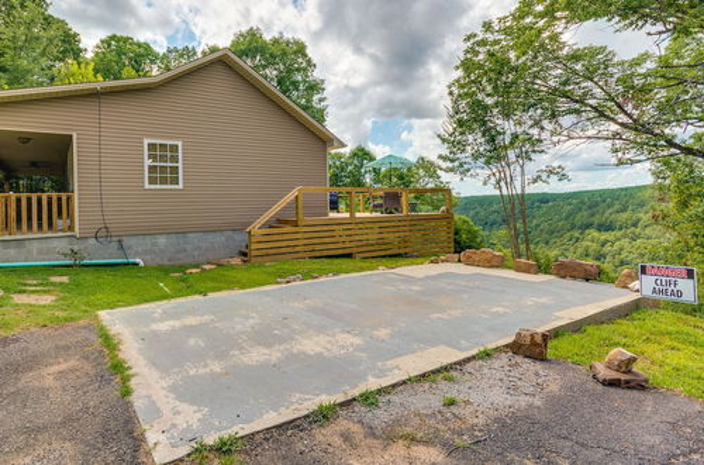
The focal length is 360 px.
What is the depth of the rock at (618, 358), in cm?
286.3
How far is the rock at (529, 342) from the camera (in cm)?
328.3
